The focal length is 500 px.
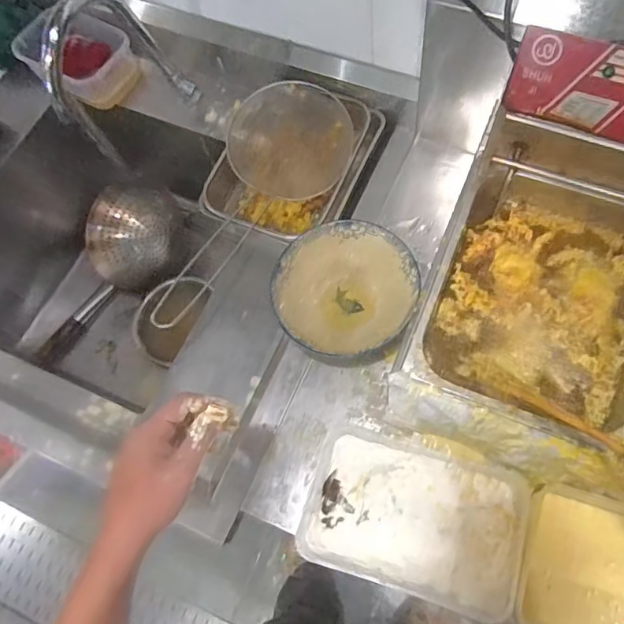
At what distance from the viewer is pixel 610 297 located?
61.6 centimetres

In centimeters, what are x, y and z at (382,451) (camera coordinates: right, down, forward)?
(9.6, 18.6, 66.5)

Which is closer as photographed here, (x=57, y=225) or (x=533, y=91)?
(x=533, y=91)

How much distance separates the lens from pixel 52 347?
4.150 feet

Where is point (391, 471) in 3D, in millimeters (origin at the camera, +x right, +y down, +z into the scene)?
(105, 207, 649)

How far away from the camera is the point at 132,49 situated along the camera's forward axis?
103.3 cm

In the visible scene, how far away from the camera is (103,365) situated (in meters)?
1.239

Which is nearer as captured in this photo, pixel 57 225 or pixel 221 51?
pixel 221 51

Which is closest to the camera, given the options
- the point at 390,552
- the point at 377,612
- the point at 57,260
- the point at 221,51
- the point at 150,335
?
the point at 390,552

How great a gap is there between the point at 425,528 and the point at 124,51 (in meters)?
1.016

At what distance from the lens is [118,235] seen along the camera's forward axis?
127.7cm

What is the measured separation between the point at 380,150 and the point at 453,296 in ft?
1.274

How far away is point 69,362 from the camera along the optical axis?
4.253 ft

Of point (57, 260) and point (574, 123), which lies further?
point (57, 260)

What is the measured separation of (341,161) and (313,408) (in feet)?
1.393

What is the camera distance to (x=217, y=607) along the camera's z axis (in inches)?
59.10

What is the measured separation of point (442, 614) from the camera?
1.400 meters

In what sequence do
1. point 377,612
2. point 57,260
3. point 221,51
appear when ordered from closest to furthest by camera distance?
1. point 221,51
2. point 57,260
3. point 377,612

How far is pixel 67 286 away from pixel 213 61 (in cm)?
67.2

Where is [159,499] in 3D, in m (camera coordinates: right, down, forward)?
(-0.122, 0.152, 0.423)

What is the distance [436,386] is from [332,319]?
9.14 inches

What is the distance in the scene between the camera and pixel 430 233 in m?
0.805

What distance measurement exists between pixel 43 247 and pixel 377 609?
1.320 m
